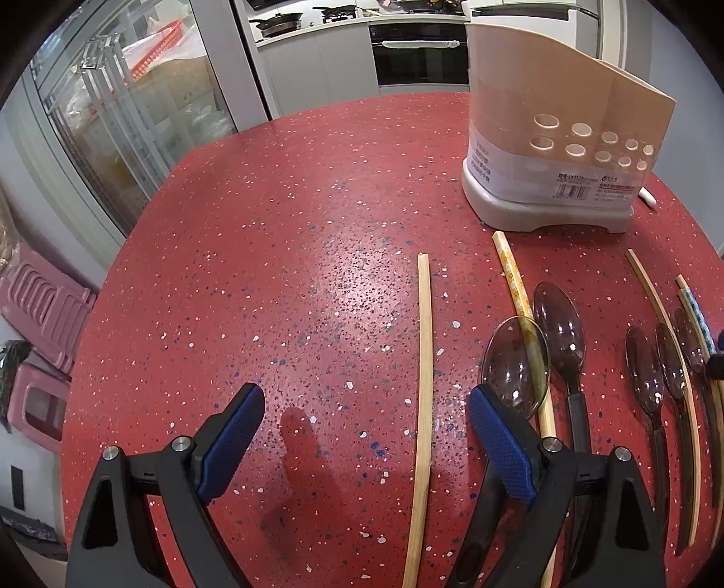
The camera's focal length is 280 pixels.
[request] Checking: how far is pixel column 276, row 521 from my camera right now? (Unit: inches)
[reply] That's 3.9 inches.
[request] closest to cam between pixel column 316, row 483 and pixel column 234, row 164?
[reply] Pretty sure it's pixel column 316, row 483.
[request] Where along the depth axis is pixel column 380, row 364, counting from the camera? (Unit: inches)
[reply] Somewhere near 5.3 inches.
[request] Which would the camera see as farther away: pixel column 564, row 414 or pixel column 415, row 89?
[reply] Pixel column 415, row 89 is further.
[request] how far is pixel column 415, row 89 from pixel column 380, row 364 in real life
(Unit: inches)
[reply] Somewhere around 76.5 inches.
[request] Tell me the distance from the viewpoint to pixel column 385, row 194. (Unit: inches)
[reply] That's 8.2 inches.
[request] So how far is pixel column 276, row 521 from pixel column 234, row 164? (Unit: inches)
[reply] They're about 15.0 inches apart.
